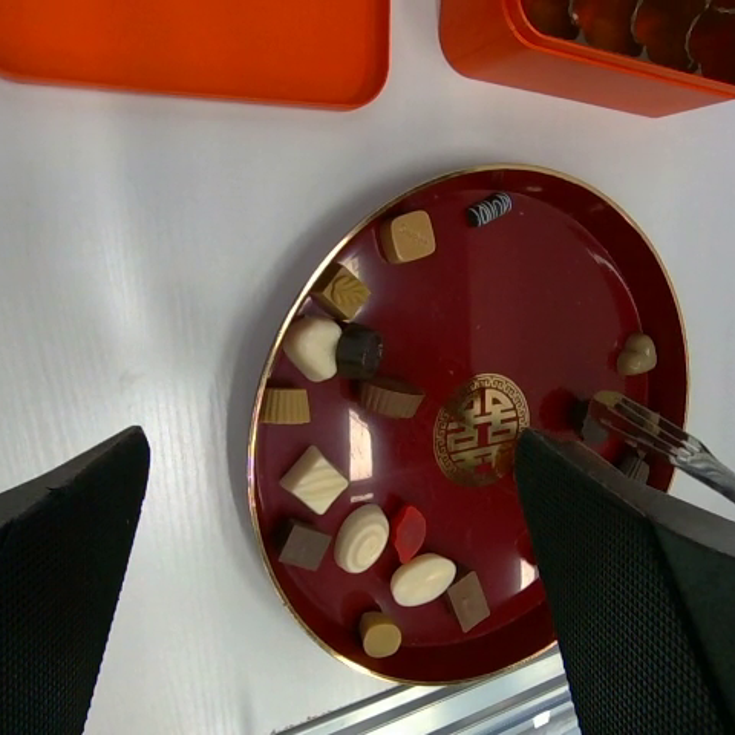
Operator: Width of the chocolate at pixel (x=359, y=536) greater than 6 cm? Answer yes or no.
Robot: no
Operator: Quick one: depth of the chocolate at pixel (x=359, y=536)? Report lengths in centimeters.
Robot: 32.7 cm
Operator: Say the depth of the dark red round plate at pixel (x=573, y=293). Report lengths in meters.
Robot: 0.374 m
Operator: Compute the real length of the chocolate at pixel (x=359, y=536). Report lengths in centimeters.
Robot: 3.9 cm
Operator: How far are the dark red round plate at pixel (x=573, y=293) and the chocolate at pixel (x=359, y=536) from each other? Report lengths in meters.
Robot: 0.199 m
